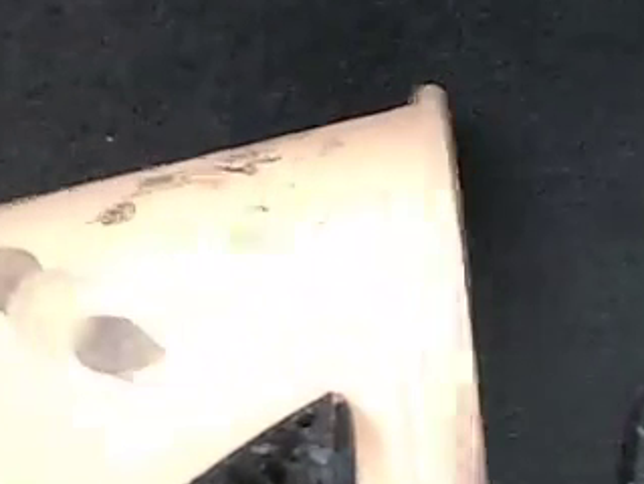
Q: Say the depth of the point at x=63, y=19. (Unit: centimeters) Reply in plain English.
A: Its depth is about 17.2 centimeters.
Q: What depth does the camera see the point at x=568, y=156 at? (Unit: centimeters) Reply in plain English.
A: It's about 18.5 centimeters away.
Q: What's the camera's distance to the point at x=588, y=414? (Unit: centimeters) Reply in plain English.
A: Close to 21.1 centimeters.
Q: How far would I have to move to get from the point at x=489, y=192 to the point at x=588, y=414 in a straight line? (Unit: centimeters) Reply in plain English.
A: It comes to 6.4 centimeters.
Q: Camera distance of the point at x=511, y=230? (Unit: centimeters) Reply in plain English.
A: Around 19.1 centimeters.
